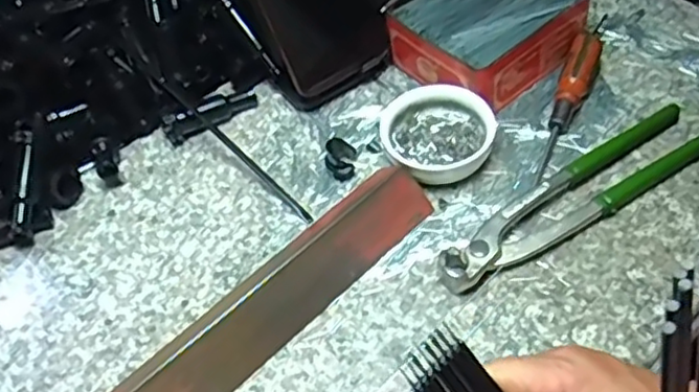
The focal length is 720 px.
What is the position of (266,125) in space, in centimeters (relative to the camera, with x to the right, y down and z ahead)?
(-5.8, -5.0, 52.1)

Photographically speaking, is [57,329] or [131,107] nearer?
[57,329]

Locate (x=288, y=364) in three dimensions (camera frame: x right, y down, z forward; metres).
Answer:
(-0.033, 0.092, 0.400)

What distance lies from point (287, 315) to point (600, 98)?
0.264 meters

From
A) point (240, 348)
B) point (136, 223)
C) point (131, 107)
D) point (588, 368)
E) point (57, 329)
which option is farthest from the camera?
point (131, 107)

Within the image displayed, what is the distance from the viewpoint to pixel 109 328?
1.416 ft

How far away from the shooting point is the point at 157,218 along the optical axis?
480 millimetres

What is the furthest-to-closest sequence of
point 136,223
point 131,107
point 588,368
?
point 131,107 > point 136,223 > point 588,368

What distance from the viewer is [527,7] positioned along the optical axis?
523 millimetres

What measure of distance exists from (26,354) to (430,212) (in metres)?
0.249

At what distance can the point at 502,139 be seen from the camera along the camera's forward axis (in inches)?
18.99

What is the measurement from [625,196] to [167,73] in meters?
0.324

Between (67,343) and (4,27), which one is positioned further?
(4,27)

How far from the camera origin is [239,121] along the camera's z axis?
528 millimetres

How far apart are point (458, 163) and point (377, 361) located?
5.29 inches

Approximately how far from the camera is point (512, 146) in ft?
1.568

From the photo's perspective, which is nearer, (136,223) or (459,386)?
(459,386)

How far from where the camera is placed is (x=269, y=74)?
537mm

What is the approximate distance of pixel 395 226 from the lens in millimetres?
446

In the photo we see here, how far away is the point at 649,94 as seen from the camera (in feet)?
1.611

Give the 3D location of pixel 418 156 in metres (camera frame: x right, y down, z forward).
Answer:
(0.046, -0.026, 0.473)

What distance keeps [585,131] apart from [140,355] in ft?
1.029

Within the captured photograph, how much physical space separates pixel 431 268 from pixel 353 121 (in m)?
0.136
